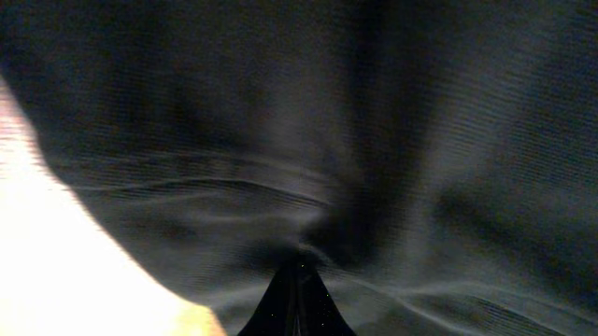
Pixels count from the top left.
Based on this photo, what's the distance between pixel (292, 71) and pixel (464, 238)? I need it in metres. 0.069
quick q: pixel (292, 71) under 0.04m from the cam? No.
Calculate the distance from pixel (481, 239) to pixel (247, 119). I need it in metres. 0.075
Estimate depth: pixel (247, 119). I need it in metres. 0.069
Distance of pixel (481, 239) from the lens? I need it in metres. 0.088
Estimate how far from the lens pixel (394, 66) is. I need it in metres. 0.062
